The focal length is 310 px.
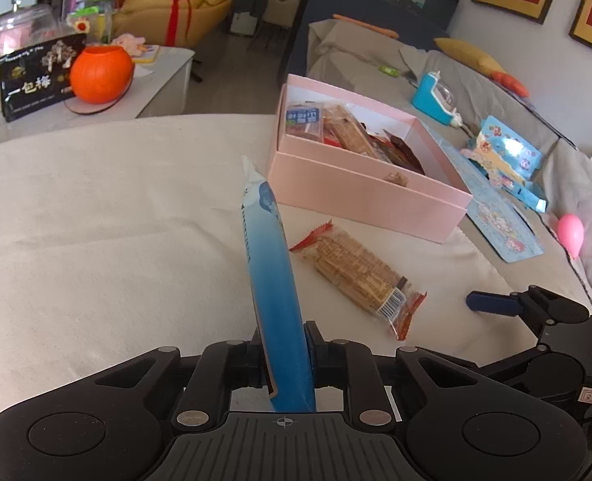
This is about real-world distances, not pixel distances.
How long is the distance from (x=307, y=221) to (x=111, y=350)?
18.4 centimetres

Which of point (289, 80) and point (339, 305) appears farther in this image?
point (289, 80)

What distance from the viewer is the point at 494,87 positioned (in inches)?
42.15

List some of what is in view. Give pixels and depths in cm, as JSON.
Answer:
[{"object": "blue snack packet", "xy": [272, 270], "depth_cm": 10.8}, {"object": "beige cloth", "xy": [96, 228], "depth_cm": 19.3}, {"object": "pink box", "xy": [369, 195], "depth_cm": 26.4}]

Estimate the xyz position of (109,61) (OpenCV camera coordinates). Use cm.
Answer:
(-37.9, -37.7, 47.6)

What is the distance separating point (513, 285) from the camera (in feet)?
1.46

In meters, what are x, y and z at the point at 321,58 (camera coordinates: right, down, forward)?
(0.148, -1.011, 1.502)

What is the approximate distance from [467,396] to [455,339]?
187 mm

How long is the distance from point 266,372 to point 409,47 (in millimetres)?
1975

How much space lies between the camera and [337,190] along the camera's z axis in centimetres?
26.1

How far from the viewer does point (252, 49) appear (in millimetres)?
2793

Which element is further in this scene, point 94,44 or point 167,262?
point 94,44

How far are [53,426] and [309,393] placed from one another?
75 mm

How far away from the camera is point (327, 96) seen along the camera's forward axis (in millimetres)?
373

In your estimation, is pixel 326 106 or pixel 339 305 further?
pixel 326 106

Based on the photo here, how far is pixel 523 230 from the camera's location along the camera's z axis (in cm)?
60.0

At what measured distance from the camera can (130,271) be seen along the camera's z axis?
180mm

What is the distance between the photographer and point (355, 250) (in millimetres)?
227
